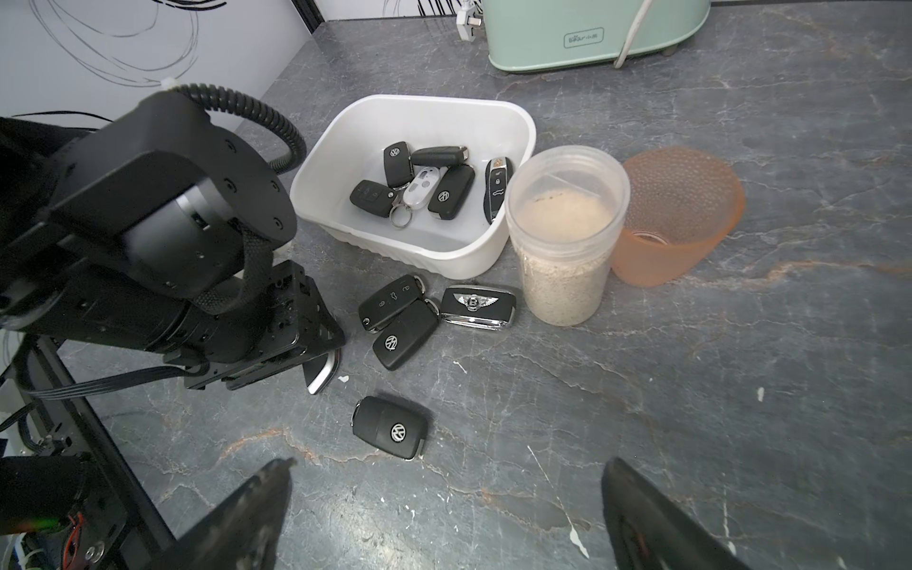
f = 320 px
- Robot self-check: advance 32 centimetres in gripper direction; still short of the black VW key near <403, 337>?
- no
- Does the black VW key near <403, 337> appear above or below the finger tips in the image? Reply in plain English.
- In the image, the black VW key near <403, 337> is above the finger tips.
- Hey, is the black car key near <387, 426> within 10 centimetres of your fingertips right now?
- no
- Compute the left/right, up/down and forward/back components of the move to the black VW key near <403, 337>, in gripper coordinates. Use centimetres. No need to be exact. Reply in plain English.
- The TCP reaches the black VW key near <403, 337> after a tool-frame translation of 4 centimetres to the left, 8 centimetres down and 18 centimetres forward.
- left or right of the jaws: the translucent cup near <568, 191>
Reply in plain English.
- For alignment with the translucent cup near <568, 191>, the direction of travel is right.
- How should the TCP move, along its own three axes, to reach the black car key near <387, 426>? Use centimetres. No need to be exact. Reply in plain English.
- In the end effector's own frame, reaching the black car key near <387, 426> takes a move of 5 centimetres to the left, 12 centimetres down and 12 centimetres forward.
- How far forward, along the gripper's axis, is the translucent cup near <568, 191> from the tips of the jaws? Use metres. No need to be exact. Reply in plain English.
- Along the tool axis, the translucent cup near <568, 191> sits beyond the tool tip by 0.12 metres.
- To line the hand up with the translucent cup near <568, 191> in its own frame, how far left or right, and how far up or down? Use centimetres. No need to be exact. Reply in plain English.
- The sideways and vertical offset from the gripper's axis to the translucent cup near <568, 191> is 7 centimetres to the right and 5 centimetres up.
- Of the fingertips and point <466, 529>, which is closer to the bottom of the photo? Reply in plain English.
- Point <466, 529> is nearer the bottom of the photo than the fingertips.
